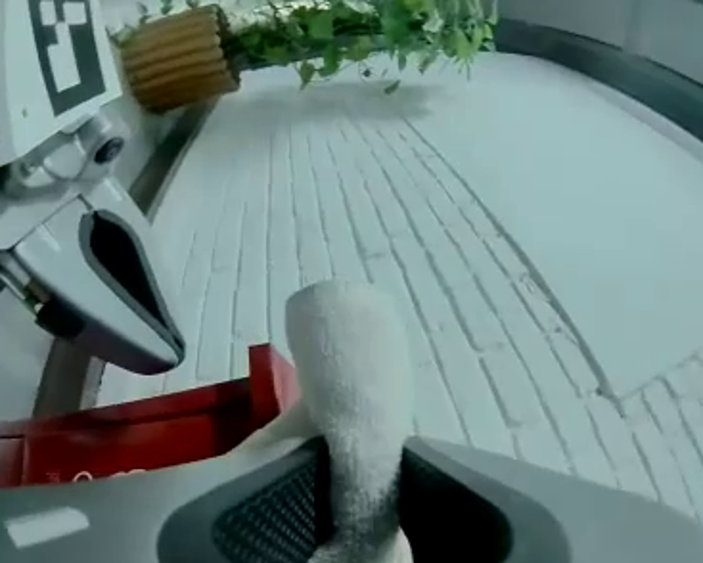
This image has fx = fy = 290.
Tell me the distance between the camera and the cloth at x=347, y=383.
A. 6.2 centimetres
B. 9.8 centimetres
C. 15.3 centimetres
B
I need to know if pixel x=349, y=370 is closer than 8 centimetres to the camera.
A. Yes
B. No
B
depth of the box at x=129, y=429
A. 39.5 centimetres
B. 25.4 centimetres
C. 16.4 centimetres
C
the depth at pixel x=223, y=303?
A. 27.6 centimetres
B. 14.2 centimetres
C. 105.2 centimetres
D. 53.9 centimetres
D
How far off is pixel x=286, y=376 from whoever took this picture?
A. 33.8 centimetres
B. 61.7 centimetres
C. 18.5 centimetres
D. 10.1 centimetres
C
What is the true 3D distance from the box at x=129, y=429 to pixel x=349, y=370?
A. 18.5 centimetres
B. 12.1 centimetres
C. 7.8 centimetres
A
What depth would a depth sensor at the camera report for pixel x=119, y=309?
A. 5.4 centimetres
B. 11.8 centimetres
B
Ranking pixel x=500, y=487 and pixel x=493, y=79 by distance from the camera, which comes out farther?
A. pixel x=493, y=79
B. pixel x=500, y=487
A
